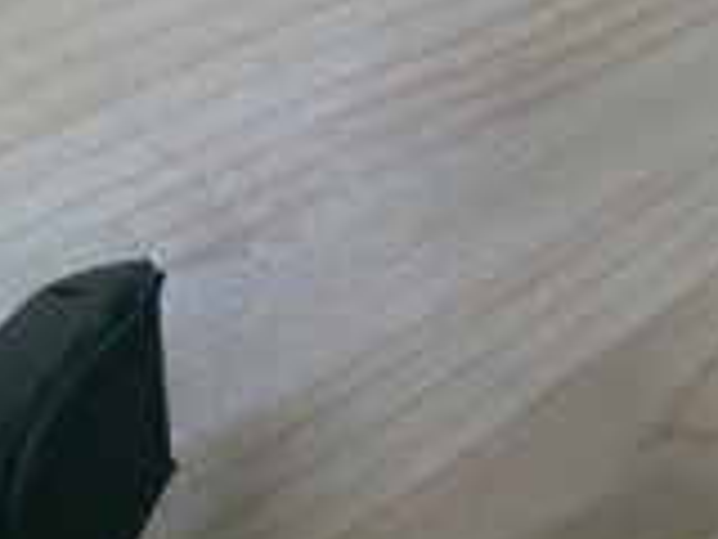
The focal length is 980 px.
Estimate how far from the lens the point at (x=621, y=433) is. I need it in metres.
It's roughly 0.119m from the lens.

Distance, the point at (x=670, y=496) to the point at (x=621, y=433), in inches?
Close to 0.4in.

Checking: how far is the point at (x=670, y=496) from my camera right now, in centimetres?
Close to 11.6cm.

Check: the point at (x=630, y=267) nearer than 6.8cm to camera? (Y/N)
N

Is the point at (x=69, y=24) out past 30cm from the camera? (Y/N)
N

